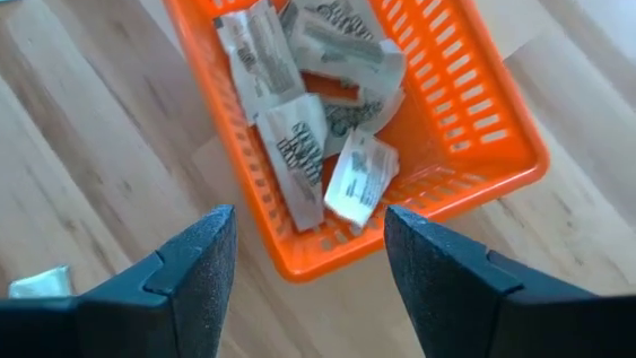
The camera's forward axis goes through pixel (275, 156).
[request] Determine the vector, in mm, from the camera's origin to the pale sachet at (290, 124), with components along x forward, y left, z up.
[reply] (183, -6, 16)
